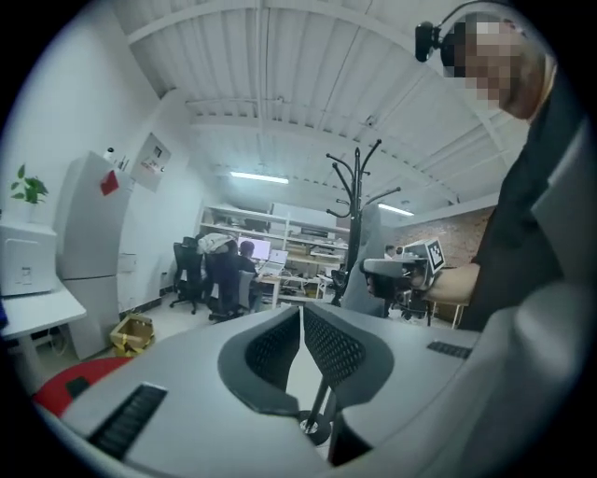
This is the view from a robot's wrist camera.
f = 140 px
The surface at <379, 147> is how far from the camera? 180 centimeters
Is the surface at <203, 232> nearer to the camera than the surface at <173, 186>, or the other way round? the surface at <173, 186>
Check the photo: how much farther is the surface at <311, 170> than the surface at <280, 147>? 56 centimeters
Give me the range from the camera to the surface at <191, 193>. 215 centimeters
